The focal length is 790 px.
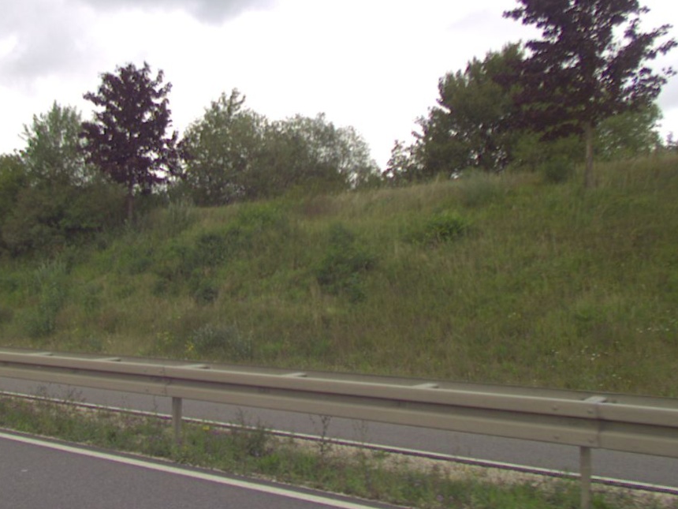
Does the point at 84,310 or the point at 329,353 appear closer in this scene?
the point at 329,353

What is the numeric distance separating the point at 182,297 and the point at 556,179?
13349 millimetres

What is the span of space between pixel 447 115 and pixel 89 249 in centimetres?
1815

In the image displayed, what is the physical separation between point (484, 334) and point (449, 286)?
2.70m

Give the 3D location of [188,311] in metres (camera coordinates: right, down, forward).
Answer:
(-5.09, 1.84, 26.05)

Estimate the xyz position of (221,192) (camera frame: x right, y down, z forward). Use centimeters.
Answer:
(-658, -336, 4358)

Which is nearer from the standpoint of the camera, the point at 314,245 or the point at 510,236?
the point at 510,236

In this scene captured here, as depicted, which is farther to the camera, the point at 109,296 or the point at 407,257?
the point at 109,296

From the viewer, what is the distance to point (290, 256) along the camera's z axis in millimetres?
28218

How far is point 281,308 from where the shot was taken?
2498 cm

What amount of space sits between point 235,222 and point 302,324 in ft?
30.7

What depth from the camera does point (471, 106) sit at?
124 ft

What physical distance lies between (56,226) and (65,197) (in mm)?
1440

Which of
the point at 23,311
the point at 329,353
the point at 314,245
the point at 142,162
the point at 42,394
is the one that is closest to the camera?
the point at 42,394

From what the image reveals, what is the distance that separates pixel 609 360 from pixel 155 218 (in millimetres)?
24568

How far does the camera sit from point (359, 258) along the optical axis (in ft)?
84.2

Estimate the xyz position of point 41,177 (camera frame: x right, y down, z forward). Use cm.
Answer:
(-1643, -416, 4163)

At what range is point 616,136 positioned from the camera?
33590 mm

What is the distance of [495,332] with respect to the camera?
2078cm

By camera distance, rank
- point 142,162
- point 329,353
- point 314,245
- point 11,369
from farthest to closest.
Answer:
point 142,162, point 314,245, point 329,353, point 11,369

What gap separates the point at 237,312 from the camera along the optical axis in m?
25.6

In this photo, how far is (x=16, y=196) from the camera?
4011cm

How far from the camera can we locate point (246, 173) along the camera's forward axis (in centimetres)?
4005
